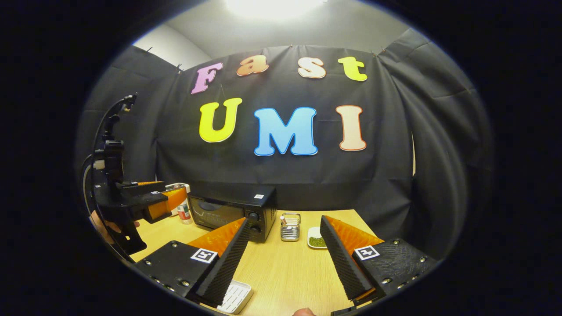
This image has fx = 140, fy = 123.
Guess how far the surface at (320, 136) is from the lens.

I'd estimate 70.3 cm.

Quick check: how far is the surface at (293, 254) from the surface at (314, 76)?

Estimated: 100.5 cm.

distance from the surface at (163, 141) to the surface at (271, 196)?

It comes to 102.4 cm.

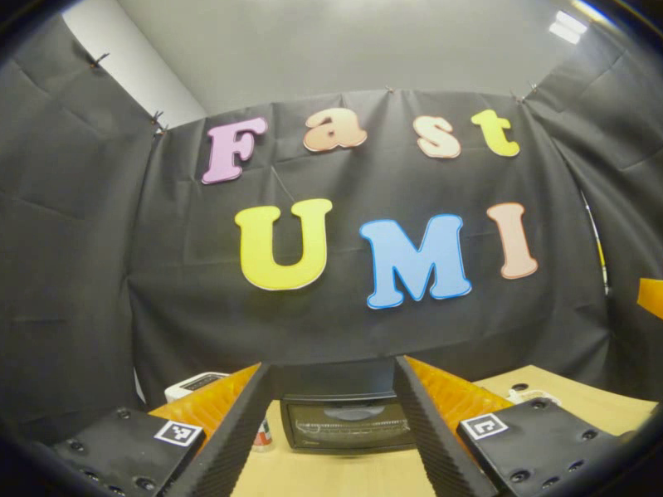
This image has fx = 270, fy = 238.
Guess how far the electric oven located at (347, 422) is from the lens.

I'd estimate 43.7 cm.

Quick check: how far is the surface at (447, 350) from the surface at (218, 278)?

Estimated: 84.1 cm.

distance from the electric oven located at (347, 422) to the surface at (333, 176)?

It comes to 87.3 cm.

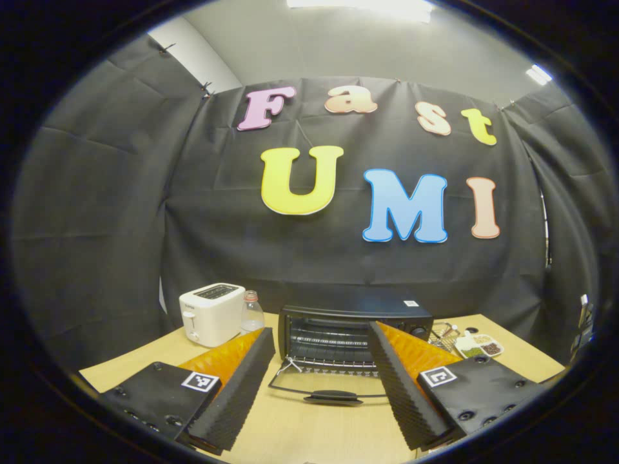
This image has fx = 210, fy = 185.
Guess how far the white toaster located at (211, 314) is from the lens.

I'd estimate 46.9 cm.

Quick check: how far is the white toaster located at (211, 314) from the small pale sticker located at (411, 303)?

Estimated: 52.5 cm.

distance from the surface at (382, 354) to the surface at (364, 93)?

It comes to 118.7 cm.

